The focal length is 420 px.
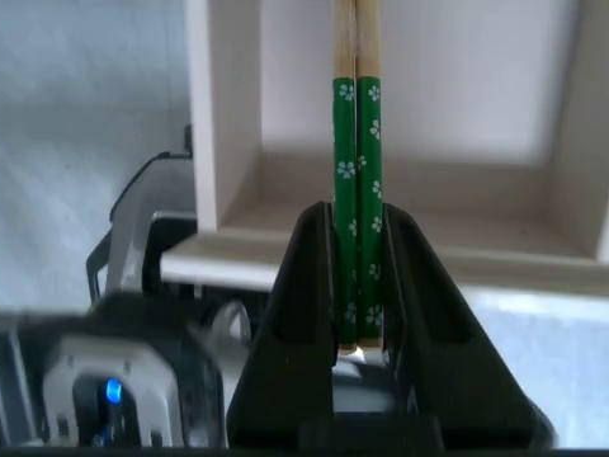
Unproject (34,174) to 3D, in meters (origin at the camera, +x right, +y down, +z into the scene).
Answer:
(-0.625, -0.125, 0.985)

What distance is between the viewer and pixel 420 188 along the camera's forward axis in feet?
1.558

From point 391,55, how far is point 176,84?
54.5 cm

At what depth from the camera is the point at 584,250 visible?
0.349 metres

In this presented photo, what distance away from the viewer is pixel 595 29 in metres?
0.354

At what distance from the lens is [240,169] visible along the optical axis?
17.13 inches

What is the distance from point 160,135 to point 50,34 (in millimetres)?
304

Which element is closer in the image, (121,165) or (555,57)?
(555,57)

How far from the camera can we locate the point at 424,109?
0.448m

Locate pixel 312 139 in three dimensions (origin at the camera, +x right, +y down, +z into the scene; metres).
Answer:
(0.010, -0.104, 0.482)

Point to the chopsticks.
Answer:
(357, 140)

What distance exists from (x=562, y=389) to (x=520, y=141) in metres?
0.678

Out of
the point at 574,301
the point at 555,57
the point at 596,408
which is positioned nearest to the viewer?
the point at 574,301

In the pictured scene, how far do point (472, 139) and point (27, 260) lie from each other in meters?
1.136

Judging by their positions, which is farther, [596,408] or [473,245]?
[596,408]

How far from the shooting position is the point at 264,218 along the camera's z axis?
1.414ft

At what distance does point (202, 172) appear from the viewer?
375mm

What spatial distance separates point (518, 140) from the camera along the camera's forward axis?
17.26 inches
